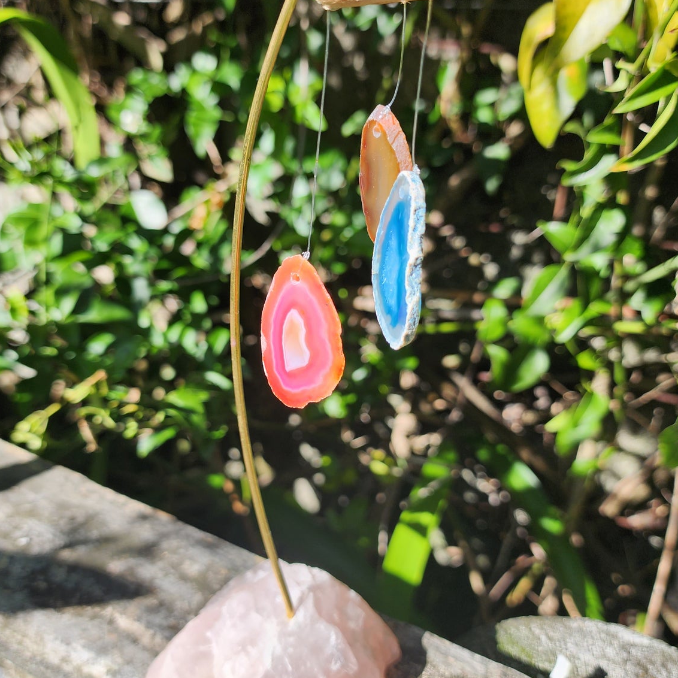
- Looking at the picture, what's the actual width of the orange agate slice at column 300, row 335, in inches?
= 1.1
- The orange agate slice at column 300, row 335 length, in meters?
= 0.053
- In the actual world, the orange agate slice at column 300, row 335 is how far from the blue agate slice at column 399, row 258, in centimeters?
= 5.5
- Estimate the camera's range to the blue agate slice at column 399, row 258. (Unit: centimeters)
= 27.3
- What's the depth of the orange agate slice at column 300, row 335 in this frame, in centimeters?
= 31.2
